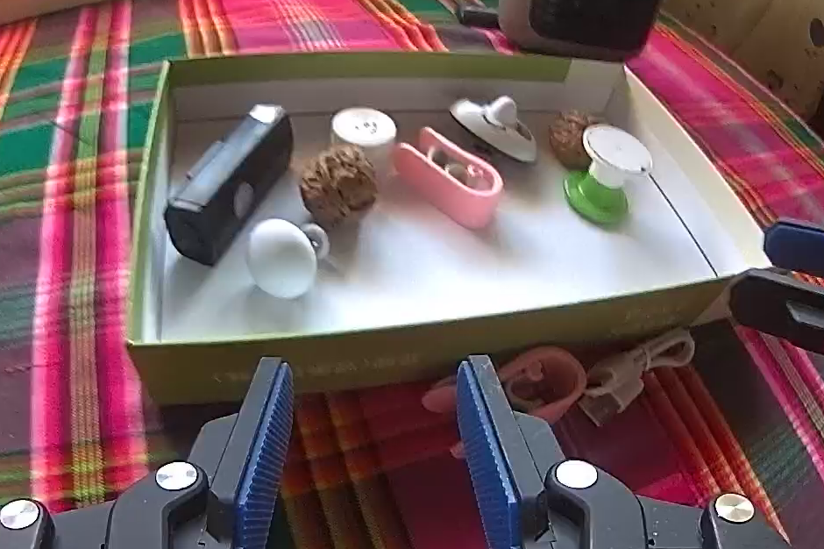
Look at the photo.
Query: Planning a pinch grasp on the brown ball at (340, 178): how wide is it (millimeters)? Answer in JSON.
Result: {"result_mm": 28}
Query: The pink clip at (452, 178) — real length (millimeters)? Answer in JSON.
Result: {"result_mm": 46}
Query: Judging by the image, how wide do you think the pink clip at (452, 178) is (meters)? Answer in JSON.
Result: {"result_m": 0.026}
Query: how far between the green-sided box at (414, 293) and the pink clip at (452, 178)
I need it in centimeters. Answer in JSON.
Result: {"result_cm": 4.9}
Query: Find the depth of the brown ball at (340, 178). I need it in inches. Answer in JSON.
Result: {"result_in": 7.5}
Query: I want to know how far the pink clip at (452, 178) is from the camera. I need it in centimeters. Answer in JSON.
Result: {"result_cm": 21.0}
